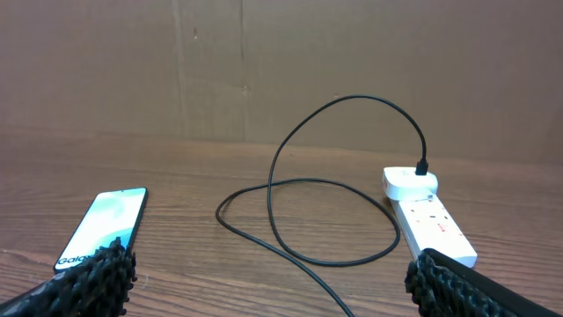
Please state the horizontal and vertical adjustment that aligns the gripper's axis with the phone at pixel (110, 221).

228 millimeters left; 165 millimeters down.

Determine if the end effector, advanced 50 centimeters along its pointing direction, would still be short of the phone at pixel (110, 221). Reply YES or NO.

NO.

